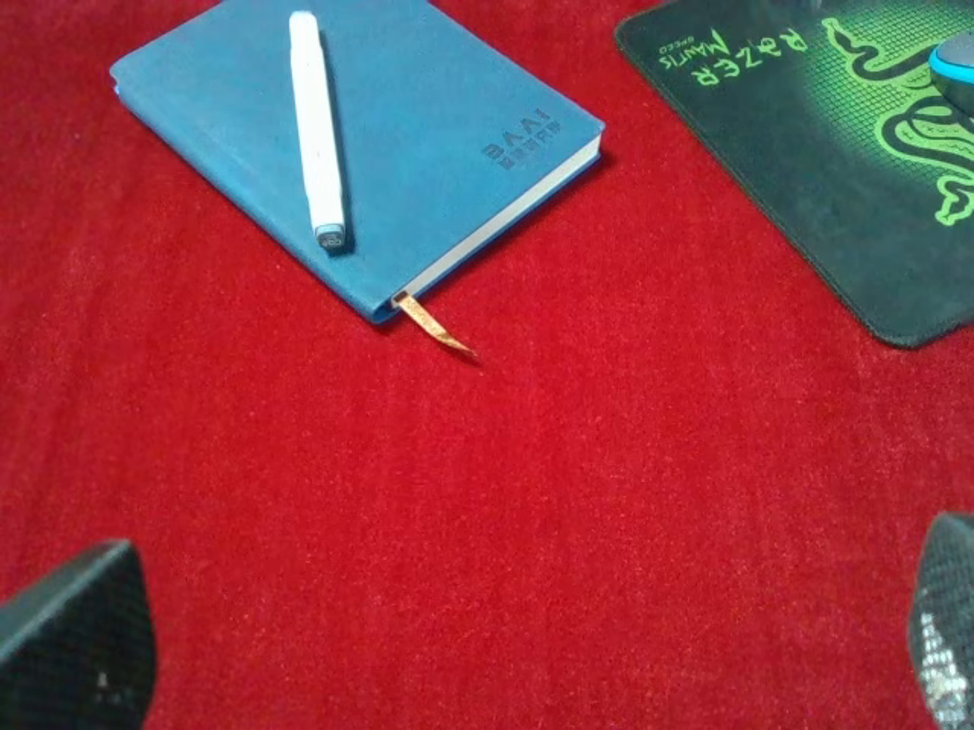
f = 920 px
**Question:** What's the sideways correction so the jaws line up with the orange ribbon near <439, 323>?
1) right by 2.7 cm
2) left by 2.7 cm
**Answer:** 2

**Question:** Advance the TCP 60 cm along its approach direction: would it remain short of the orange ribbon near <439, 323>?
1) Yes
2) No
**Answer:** 2

